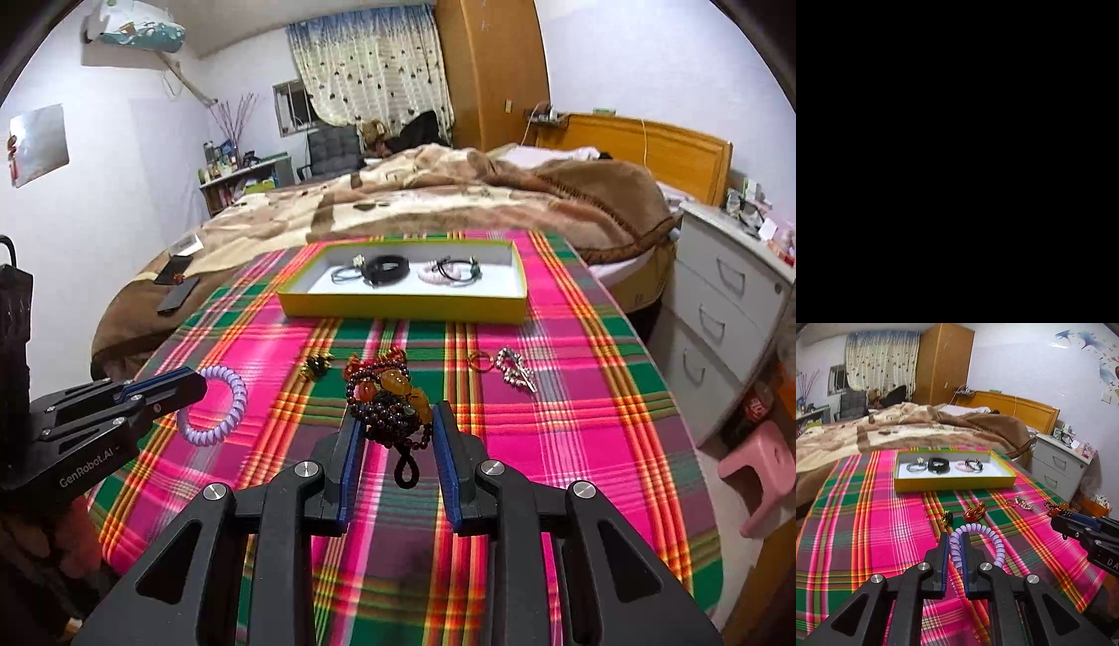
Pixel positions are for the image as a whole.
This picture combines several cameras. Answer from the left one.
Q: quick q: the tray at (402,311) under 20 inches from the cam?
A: yes
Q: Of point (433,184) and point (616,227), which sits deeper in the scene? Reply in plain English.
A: Point (433,184) is deeper.
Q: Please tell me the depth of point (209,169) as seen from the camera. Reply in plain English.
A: Around 80 inches.
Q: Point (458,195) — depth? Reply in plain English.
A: It's about 38 inches away.
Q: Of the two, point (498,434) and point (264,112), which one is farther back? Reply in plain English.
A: It would be point (264,112).
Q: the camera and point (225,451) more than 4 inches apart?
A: yes
